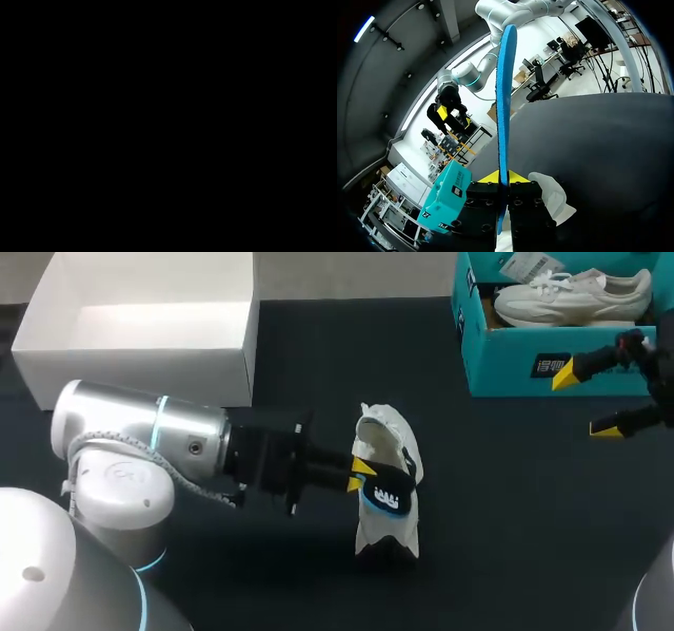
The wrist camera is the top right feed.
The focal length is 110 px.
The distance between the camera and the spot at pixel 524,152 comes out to 0.430 metres.
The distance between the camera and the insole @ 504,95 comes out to 0.074 metres.
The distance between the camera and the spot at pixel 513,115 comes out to 0.970 metres.
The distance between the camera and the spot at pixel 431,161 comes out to 2.932 metres.
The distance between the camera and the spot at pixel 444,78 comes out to 0.399 metres.
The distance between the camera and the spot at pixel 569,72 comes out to 2.529 metres.
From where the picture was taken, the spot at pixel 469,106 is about 2.993 metres away.
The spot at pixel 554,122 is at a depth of 0.412 metres.
